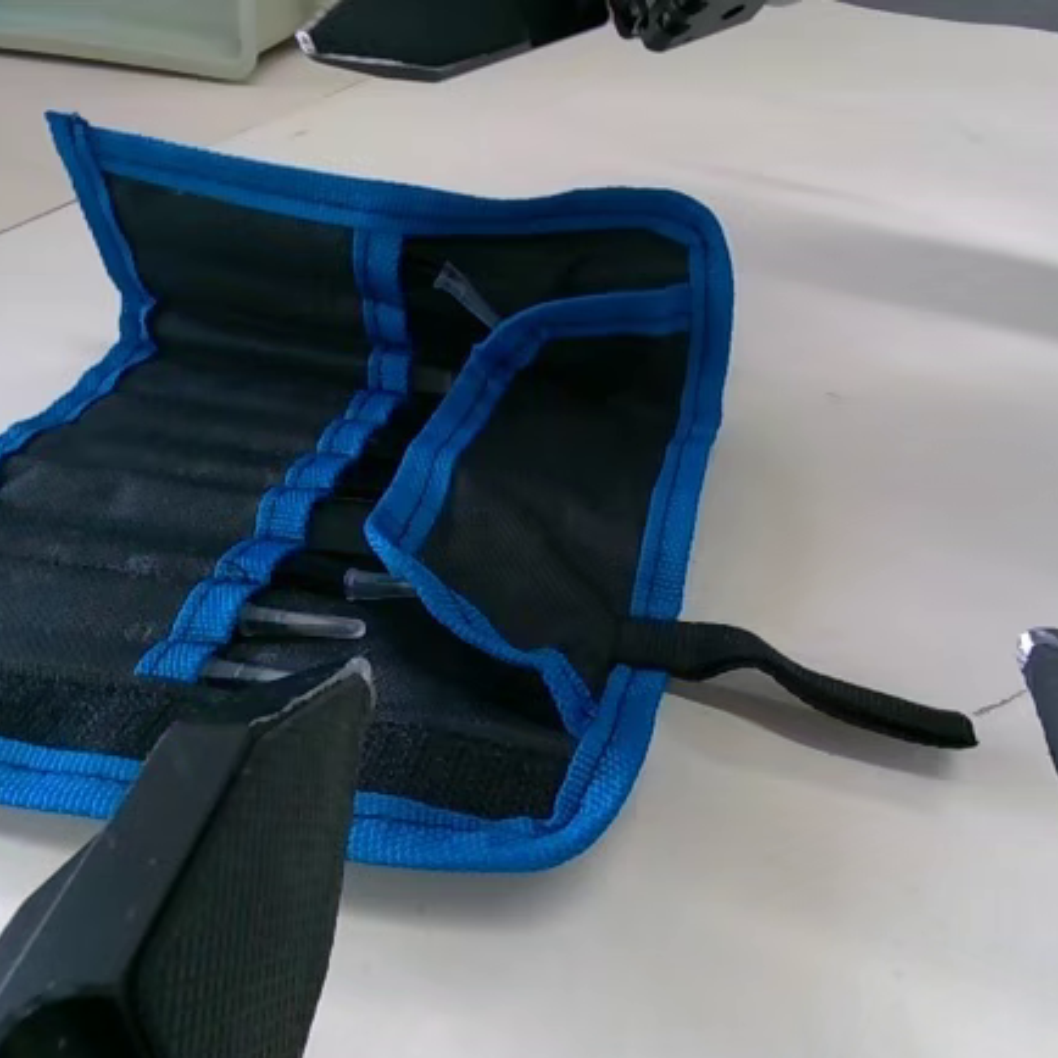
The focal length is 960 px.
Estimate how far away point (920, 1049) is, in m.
0.14
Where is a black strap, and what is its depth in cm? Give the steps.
Pixel: (695, 652)
Endpoints: (620, 628), (970, 724)
Span in pixels = √((970 − 620)² + (724 − 628)²) = 363 px
Physical span ≈ 6.9 cm
Depth = focal length × physical span ÷ span in pixels = 960 × 6.9 ÷ 363 = 18.2 cm
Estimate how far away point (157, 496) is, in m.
0.21
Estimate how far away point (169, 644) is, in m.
0.17
